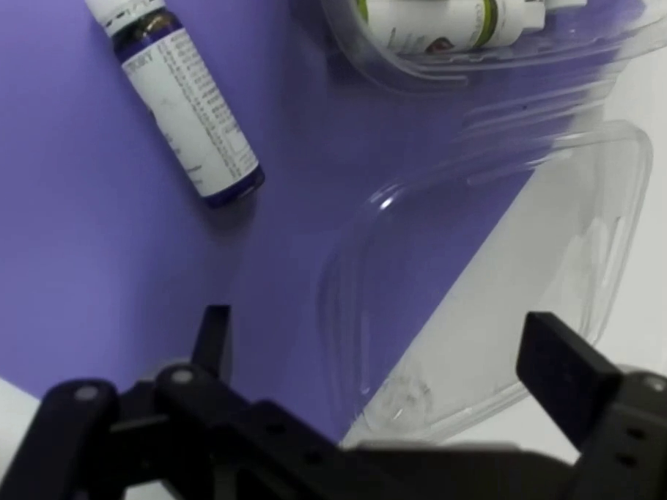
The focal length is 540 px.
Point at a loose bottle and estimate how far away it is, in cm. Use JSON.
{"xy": [190, 110], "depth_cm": 17.1}
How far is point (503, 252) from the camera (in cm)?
27.2
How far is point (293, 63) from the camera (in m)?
0.208
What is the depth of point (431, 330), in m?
0.259
